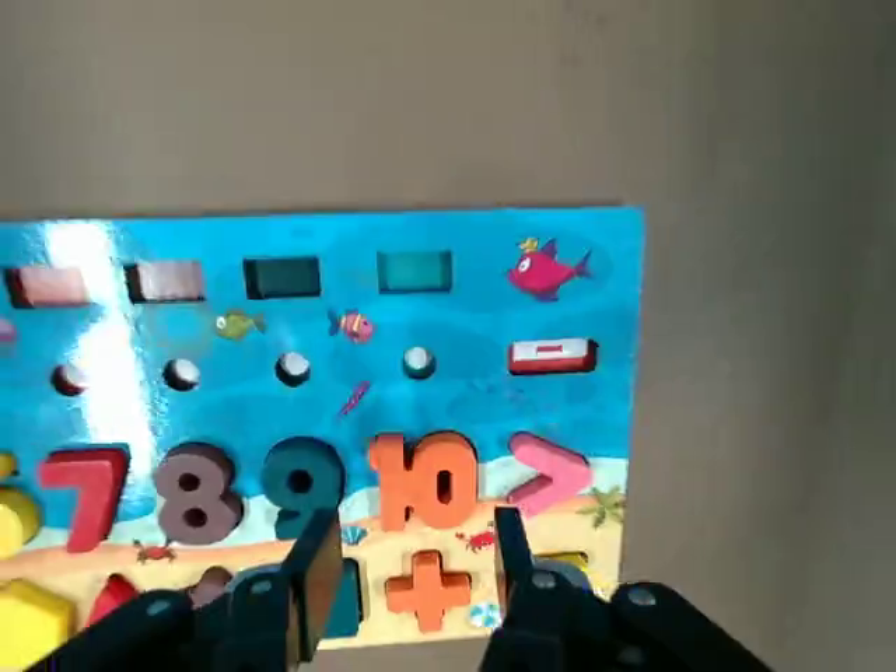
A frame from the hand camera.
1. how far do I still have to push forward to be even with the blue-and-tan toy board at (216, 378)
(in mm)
40 millimeters more.
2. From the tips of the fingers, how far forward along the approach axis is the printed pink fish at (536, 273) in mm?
Estimated 44 millimeters.
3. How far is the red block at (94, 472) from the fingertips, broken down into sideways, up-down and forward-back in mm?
The fingertips need to go 118 millimeters to the left, 3 millimeters up and 36 millimeters forward.
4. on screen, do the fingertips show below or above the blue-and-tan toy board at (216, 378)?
The fingertips appear below the blue-and-tan toy board at (216, 378) in the photo.
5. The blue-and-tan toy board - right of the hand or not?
no
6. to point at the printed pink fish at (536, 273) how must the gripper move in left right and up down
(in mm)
Shift 39 millimeters to the right and 73 millimeters up.
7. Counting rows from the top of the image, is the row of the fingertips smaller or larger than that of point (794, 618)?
The row number is smaller for the fingertips.
